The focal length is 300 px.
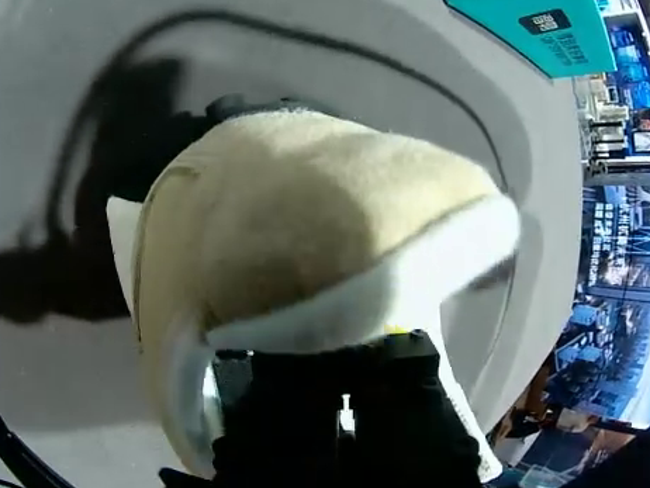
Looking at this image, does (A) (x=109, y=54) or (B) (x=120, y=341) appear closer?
(A) (x=109, y=54)

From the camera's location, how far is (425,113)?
191 millimetres

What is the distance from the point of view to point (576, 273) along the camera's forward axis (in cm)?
58.6

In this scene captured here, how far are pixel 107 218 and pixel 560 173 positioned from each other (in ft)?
1.978

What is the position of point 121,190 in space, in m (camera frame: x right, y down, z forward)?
(-0.088, -0.019, 0.106)

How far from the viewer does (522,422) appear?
2.727 meters

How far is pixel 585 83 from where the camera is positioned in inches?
134.91

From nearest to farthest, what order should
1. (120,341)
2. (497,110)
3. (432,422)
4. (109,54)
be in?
(432,422)
(109,54)
(120,341)
(497,110)

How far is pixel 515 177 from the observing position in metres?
0.283

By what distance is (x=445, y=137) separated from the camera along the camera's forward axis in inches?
8.08

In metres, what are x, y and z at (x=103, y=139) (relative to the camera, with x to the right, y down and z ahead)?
(-0.097, -0.039, 0.097)

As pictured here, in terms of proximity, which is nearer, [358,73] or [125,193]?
[125,193]

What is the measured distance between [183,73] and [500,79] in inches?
12.28

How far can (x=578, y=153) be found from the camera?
0.508m

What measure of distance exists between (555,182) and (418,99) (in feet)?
1.221

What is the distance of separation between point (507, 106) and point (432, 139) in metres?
0.157

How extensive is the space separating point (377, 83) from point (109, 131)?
15.5cm

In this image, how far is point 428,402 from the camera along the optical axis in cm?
6.7

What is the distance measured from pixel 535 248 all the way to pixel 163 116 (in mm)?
440

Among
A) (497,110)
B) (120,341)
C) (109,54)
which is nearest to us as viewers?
(109,54)

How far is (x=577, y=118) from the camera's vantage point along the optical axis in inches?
19.70

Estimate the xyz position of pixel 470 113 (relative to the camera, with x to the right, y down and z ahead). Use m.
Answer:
(0.128, -0.112, 0.222)

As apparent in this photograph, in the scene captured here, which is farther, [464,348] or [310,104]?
[464,348]
